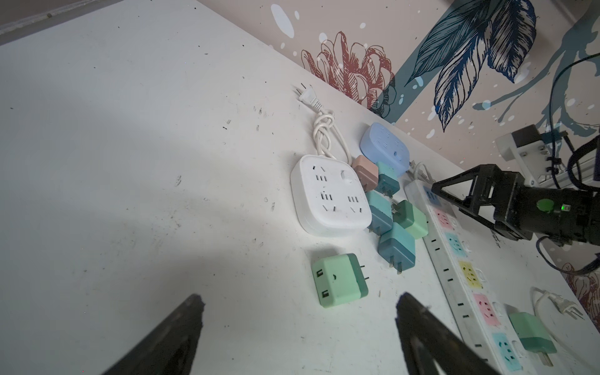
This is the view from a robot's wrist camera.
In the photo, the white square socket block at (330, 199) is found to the right of the gripper.
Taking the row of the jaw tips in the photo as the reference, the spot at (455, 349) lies below it.
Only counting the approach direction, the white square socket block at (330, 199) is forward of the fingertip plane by 6.0 inches.
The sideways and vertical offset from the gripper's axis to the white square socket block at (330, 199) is 1.6 inches right and 1.6 inches down.
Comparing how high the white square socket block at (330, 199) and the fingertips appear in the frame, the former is higher.
